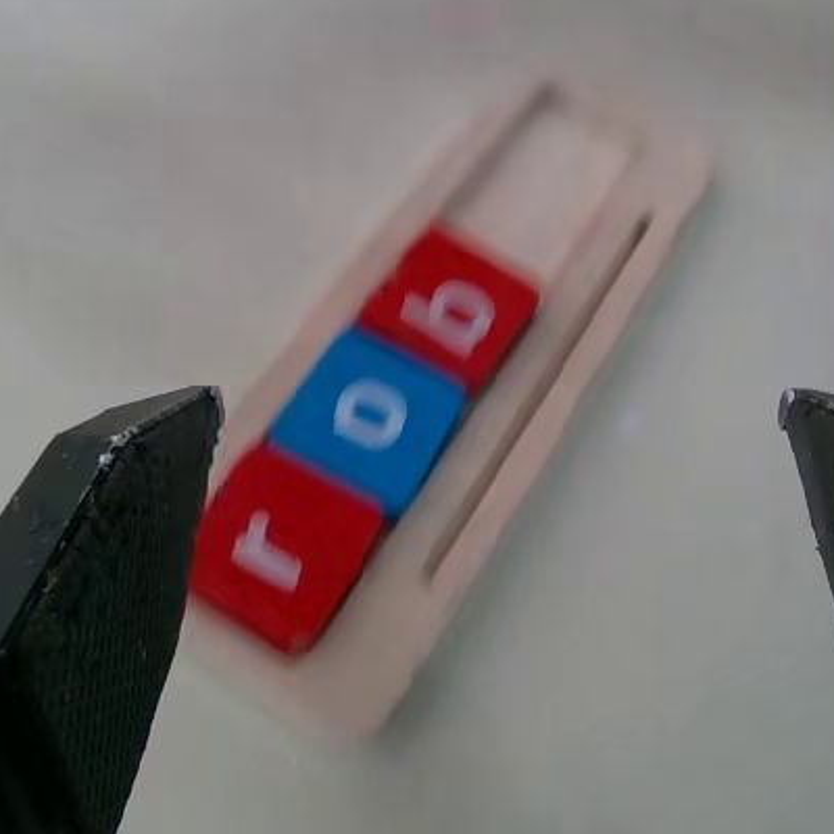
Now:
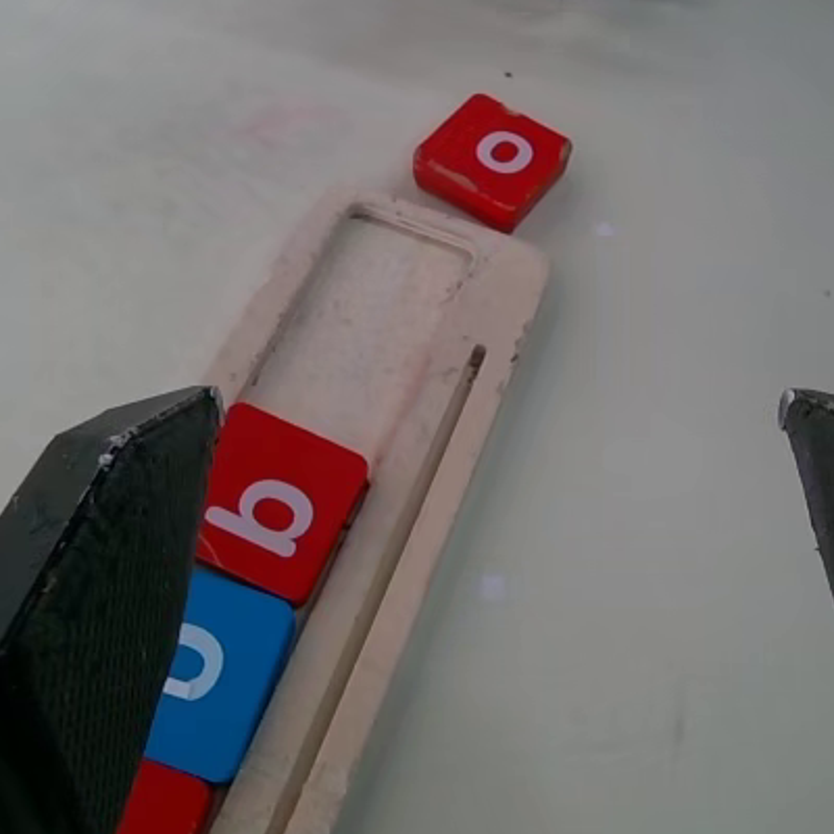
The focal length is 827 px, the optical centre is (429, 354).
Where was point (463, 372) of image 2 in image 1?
[629, 234]
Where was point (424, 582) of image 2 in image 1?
[577, 398]
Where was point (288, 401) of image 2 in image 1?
[475, 231]
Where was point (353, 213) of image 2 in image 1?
[539, 94]
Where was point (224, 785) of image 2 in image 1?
[393, 518]
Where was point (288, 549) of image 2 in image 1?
[466, 350]
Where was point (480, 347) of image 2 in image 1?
[645, 217]
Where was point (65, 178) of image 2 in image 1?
[291, 30]
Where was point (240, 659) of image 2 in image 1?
[418, 423]
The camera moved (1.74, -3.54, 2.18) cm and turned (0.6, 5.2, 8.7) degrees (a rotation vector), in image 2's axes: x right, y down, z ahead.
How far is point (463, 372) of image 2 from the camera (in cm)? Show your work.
In image 1: (629, 234)
Lens distortion: small
Without the rotation = (629, 234) rotated by (-0.6, -5.2, -8.7) degrees = (532, 222)
Parallax in y = 222 − 372 = -150 px
Pixels from centre = 222 − 354 = -132 px
Depth = (focal length × move down − pixels from centre × move ahead) ÷ parallax = (827 × (-3.54) − (-132) × 2.18) ÷ (-150) = (-2927.58 − (-287.76)) ÷ (-150) = -2639.82 ÷ (-150) = 17.6 cm
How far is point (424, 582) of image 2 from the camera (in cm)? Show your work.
In image 1: (577, 398)
Lens distortion: small
Without the rotation = (577, 398) rotated by (-0.6, -5.2, -8.7) degrees = (506, 389)
Parallax in y = 389 − 582 = -193 px
Pixels from centre = 389 − 354 = 35 px
Depth = (focal length × move down − pixels from centre × move ahead) ÷ parallax = (827 × (-3.54) − 35 × 2.18) ÷ (-193) = (-2927.58 − 76.3) ÷ (-193) = -3003.88 ÷ (-193) = 15.6 cm
